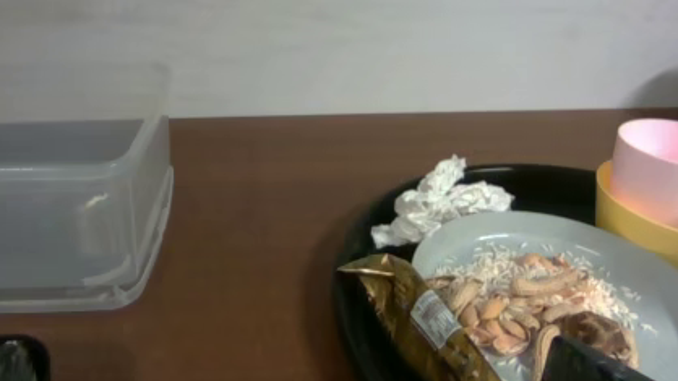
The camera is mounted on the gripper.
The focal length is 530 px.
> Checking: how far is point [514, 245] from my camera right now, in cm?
40.9 cm
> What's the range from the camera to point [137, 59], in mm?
565 mm
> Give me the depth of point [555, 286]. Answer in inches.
14.4 in
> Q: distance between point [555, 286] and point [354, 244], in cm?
13.7 cm
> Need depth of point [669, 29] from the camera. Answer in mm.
660 mm
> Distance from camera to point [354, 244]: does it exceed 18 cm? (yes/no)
yes
